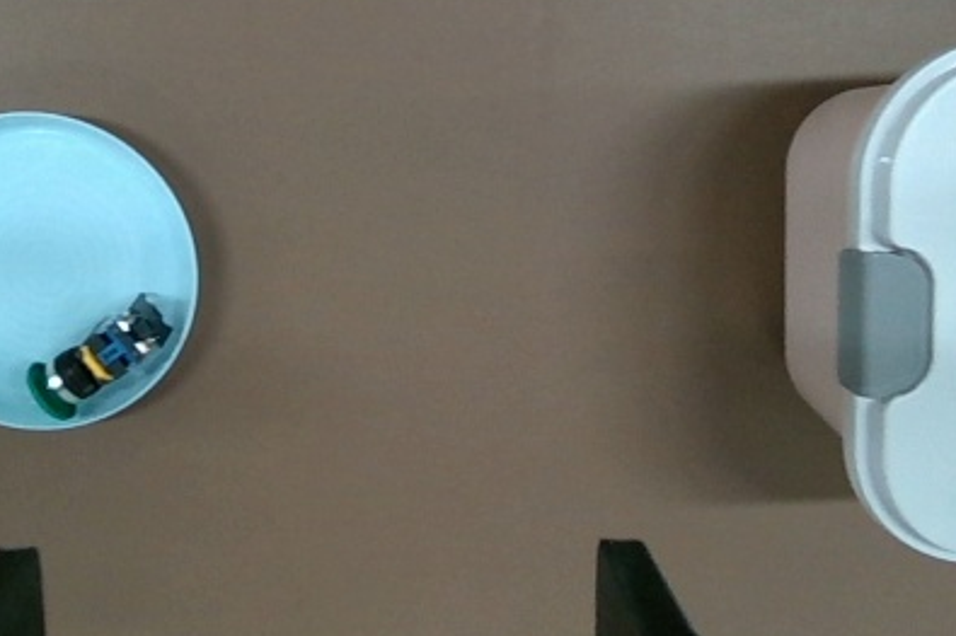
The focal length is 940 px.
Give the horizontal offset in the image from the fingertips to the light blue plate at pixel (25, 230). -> Maybe 20.0 centimeters left.
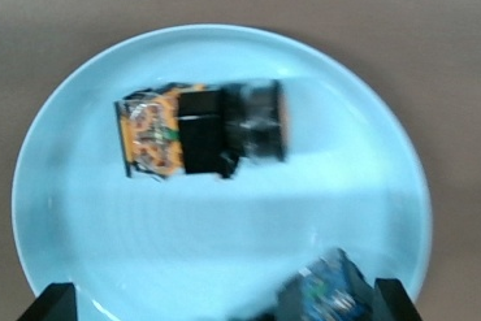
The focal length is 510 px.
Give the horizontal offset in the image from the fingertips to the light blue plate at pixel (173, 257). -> Maybe 3.2 centimeters left.
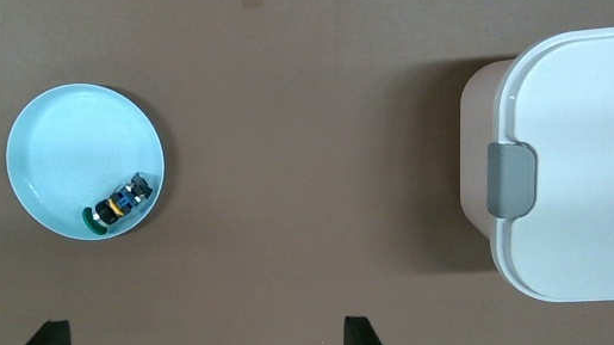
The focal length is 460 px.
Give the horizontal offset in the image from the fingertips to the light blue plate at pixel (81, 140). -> Maybe 17.7 centimeters left.
